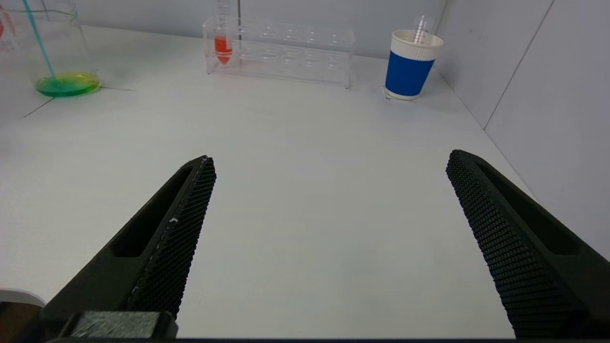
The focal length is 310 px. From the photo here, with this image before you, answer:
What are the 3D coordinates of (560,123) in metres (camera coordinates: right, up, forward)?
(0.264, 0.054, 0.322)

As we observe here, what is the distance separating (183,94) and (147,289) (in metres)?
0.421

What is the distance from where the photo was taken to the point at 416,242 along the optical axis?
0.274m

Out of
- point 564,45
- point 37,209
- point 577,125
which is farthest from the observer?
point 564,45

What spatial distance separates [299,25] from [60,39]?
414 mm

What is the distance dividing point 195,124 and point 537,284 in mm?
378

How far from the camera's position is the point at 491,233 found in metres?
0.095

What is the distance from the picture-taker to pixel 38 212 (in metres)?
0.258

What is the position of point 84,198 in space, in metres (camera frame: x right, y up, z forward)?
(-0.199, -0.020, 0.275)

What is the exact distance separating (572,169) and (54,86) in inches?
23.60

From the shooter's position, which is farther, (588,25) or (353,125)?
(353,125)

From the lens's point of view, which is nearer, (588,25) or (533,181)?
(588,25)

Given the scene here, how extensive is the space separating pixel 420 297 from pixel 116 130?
0.363m

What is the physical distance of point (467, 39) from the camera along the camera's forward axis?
1.724 feet

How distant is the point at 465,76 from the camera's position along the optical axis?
52.2 cm

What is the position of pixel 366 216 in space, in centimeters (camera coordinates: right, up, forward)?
(5.5, -3.9, 29.2)

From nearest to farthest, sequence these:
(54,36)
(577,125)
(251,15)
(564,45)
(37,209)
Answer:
(37,209) → (577,125) → (564,45) → (54,36) → (251,15)

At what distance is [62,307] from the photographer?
6.5cm

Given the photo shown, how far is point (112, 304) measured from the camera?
2.57 inches

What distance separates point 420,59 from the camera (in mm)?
450

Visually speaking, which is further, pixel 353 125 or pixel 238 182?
pixel 353 125

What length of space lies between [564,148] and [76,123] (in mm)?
540

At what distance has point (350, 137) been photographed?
0.399 m
